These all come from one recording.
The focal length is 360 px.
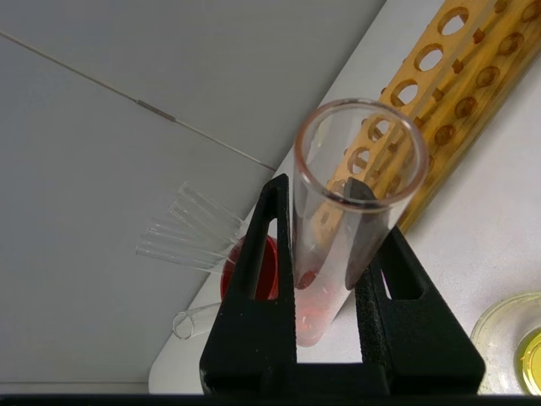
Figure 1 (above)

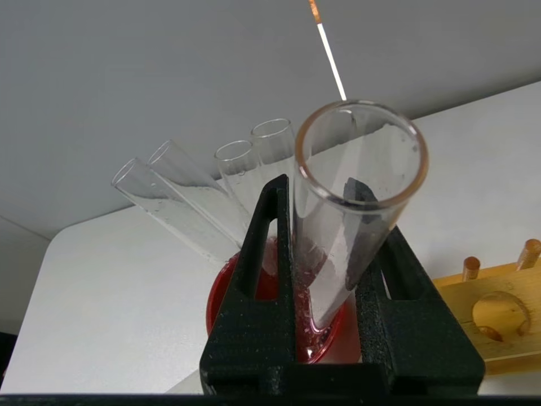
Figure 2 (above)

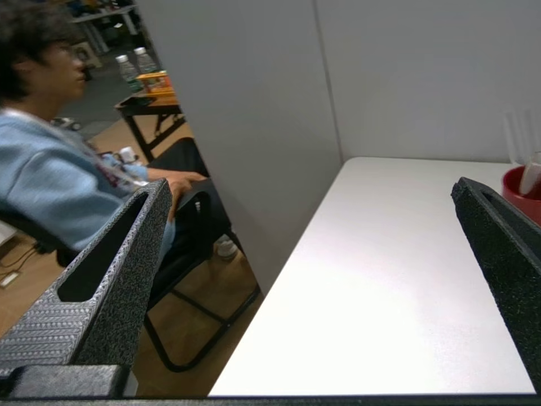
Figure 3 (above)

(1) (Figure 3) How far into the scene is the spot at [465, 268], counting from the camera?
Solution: It's 48 cm away.
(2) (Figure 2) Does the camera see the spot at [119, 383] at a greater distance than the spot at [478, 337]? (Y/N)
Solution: Y.
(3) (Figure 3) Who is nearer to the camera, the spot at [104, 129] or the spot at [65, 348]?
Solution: Pretty sure it's the spot at [65, 348].
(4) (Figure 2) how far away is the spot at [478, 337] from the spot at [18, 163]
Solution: Roughly 41 cm in a straight line.
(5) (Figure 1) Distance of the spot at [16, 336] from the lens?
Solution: 46 cm.
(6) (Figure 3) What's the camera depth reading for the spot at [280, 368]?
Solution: Depth: 45 cm.
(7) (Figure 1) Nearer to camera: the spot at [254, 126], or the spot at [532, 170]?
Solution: That would be the spot at [532, 170].
